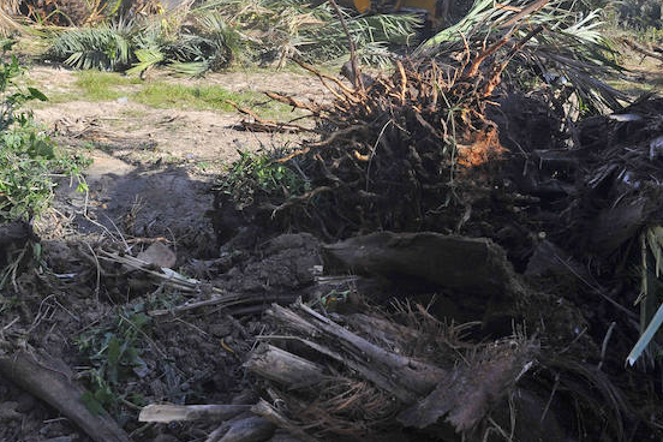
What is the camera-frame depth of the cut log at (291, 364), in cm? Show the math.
Opposite edges: (251, 351), (326, 383)
True span parallel to the image plane ≈ 23.6 cm
Span in the image = √((326 − 251)² + (383 − 351)²) = 82 px
Focal length ≈ 790 px
Depth = focal length × true span ÷ span in the image = 790 × 23.6 ÷ 82 = 227.4 cm
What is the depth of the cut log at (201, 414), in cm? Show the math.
Opposite edges: (140, 410), (246, 410)
True span parallel to the image plane ≈ 31.6 cm
Span in the image = 246 − 140 = 106 px
Depth = focal length × true span ÷ span in the image = 790 × 31.6 ÷ 106 = 235.5 cm
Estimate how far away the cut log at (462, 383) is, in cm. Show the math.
Opposite edges: (418, 429), (519, 339)
True span parallel to the image plane ≈ 36.4 cm
Span in the image = √((519 − 418)² + (429 − 339)²) = 135 px
Depth = focal length × true span ÷ span in the image = 790 × 36.4 ÷ 135 = 213.0 cm
